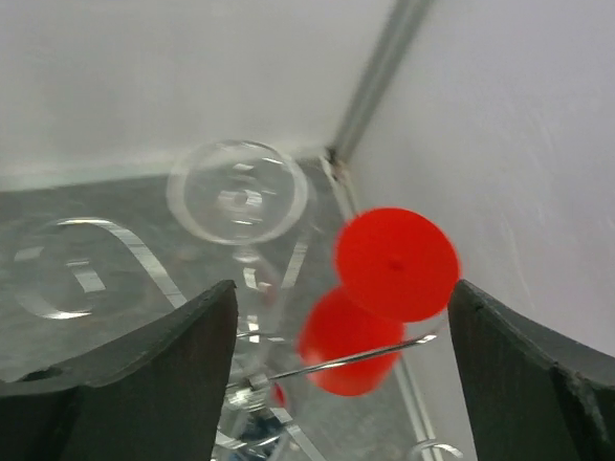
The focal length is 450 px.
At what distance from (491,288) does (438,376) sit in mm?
169

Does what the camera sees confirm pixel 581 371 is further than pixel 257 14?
No

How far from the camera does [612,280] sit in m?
0.311

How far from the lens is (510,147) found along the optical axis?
1.284ft

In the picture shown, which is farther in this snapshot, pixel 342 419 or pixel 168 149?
pixel 168 149

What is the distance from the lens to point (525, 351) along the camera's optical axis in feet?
0.273

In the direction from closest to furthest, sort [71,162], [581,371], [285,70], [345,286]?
[581,371] < [345,286] < [285,70] < [71,162]

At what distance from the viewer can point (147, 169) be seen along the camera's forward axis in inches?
24.68

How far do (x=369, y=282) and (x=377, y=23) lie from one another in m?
0.377

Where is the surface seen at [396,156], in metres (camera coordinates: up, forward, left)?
(0.097, 0.590, -0.118)

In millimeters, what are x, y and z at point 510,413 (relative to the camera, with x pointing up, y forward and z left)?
(-38, 90, -42)

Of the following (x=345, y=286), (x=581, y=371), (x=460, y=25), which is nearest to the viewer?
(x=581, y=371)

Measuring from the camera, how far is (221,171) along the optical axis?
2.083 feet

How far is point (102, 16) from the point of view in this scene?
43.0 centimetres

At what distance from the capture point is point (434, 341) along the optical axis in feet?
1.824

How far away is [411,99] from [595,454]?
1.699ft

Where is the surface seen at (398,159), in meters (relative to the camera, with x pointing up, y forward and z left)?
(0.092, 0.587, -0.120)

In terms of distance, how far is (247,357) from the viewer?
0.533m

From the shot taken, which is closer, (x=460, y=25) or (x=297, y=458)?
(x=460, y=25)

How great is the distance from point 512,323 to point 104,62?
1.617 feet

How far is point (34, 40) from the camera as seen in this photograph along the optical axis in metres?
0.438

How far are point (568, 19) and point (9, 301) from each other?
607 millimetres

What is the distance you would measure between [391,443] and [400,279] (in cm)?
37.2
